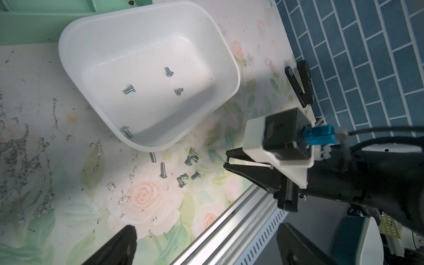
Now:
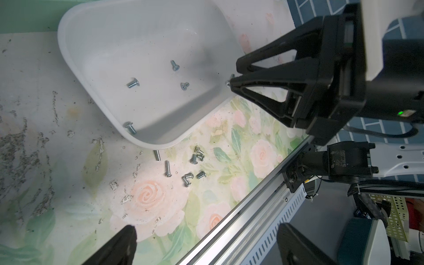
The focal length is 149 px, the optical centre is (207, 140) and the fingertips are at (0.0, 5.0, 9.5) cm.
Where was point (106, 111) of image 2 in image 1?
[103, 117]
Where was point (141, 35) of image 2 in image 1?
[136, 44]
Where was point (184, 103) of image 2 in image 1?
[178, 108]
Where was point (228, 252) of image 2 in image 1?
[223, 251]
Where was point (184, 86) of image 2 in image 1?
[178, 91]
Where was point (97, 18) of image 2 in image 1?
[95, 30]
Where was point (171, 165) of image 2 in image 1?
[166, 166]
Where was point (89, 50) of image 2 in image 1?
[87, 59]
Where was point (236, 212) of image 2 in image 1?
[230, 212]
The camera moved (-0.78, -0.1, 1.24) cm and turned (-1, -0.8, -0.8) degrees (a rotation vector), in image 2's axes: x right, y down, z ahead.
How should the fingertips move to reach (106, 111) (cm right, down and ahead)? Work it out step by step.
In image 1: (103, 117)
Lens distortion: small
Corrected for the turn = (103, 117) rotated by (1, 0.8, 0.8) degrees = (106, 113)
Parallax in y = 113 - 111 = 2 px, too small to triangulate
Depth ~ 14.9 cm
Right of the camera ~ -10.2 cm
Down from the camera ~ -2.7 cm
Offset = (right, down, depth) - fingertips = (-10.2, -2.7, 14.9) - (0.0, 5.0, 9.5) = (-10.2, -7.7, 5.4) cm
If I closed now, would that point be between the fingertips? no
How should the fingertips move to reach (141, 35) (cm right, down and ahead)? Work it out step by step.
In image 1: (136, 44)
Lens distortion: small
Corrected for the turn = (136, 44) rotated by (1, 0.8, 0.8) degrees = (139, 40)
Parallax in y = 40 - 35 = 5 px, too small to triangulate
Depth ~ 23.0 cm
Right of the camera ~ -10.3 cm
Down from the camera ~ -15.3 cm
Offset = (right, down, depth) - fingertips = (-10.3, -15.3, 23.0) - (0.0, 5.0, 9.5) = (-10.3, -20.3, 13.5) cm
If I closed now, would that point be between the fingertips? no
